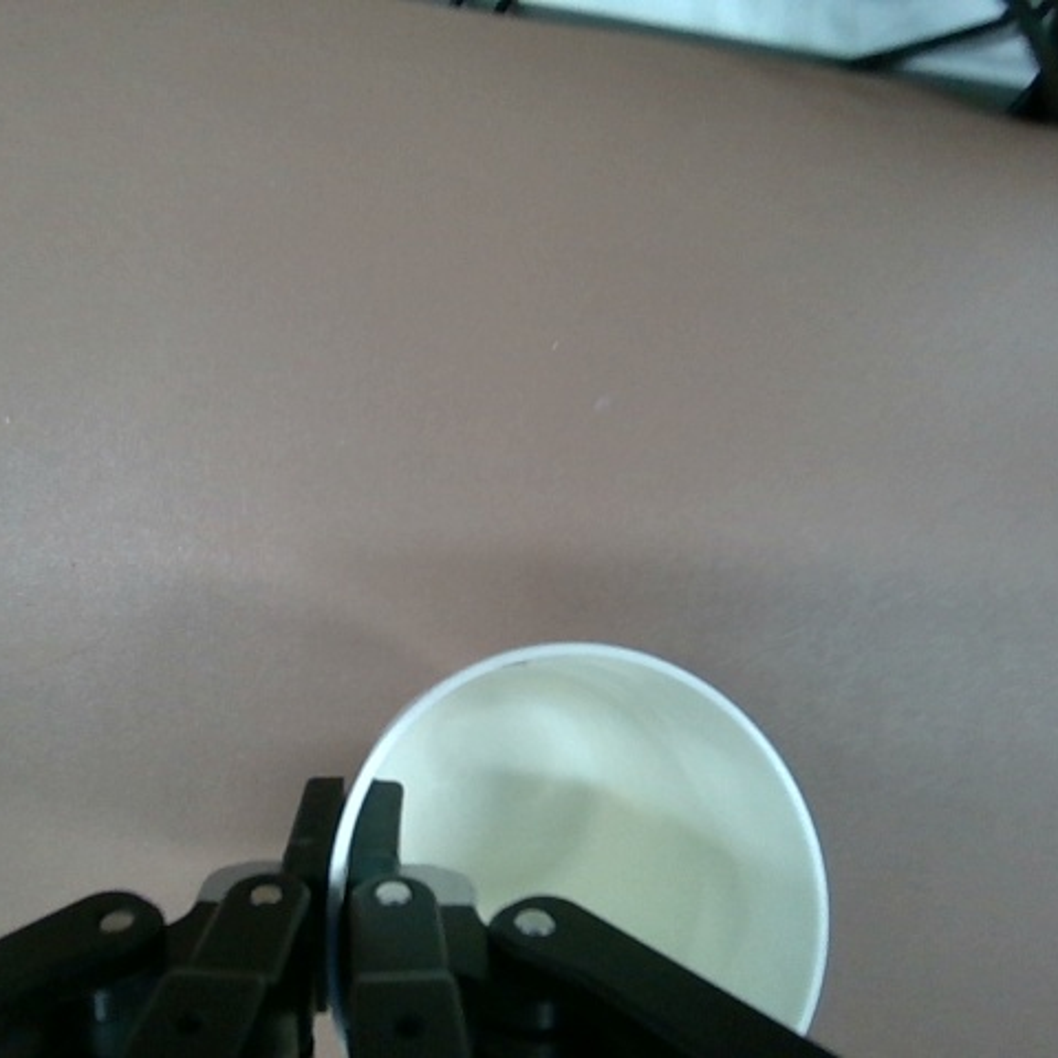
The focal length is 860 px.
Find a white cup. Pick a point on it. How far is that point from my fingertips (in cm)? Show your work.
Where the fingertips would meet: pixel (350, 861), depth ≈ 16.4 cm
White cup: pixel (585, 772), depth ≈ 19.0 cm
Ahead = object depth - fingertip depth = 19.0 - 16.4 = 2.6 cm
Right of the fingertips ≈ 5.1 cm
Down from the fingertips ≈ -1.0 cm
Total distance = √(ahead² + right² + down²) = √(2.6² + 5.1² + (-1.0)²) = 5.8 cm
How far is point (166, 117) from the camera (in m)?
0.26
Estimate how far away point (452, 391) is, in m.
0.26
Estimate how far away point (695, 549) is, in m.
0.25
